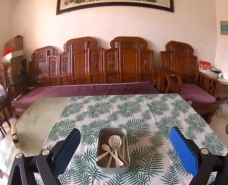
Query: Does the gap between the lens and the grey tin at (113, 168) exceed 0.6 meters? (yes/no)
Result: no
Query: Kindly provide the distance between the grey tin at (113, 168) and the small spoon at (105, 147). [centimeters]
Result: approximately 12.2 centimeters
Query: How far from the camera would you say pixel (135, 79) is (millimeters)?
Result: approximately 1523 millimeters
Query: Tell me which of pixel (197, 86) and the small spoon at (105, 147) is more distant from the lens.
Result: pixel (197, 86)
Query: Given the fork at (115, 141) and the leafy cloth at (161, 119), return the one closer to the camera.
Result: the fork
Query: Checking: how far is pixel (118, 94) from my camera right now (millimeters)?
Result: approximately 1204 millimeters
